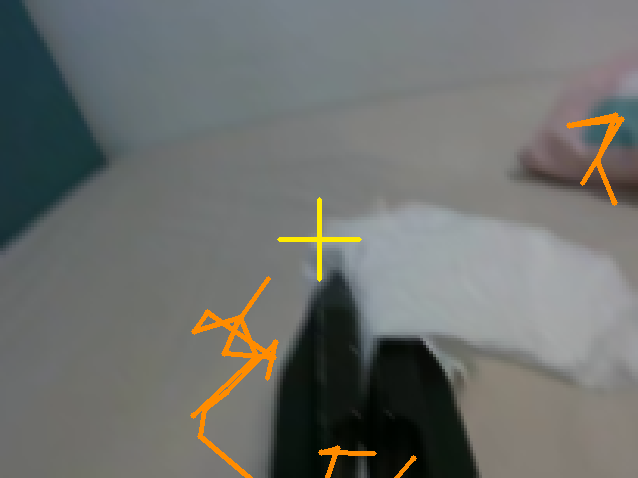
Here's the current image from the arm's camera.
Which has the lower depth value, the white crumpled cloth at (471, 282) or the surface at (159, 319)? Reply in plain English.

Closer: the white crumpled cloth at (471, 282)

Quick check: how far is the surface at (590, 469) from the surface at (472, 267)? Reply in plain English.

They're about 18.0cm apart.

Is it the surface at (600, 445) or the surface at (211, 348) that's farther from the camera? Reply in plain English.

The surface at (211, 348).

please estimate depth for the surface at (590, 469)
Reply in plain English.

The surface at (590, 469) sits about 20.3cm away.

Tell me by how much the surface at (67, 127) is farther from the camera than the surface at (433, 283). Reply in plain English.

By about 71.5cm.

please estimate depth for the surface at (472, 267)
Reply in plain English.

9.2cm, roughly.

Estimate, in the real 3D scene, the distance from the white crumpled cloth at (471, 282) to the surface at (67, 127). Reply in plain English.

Approximately 90.9cm.

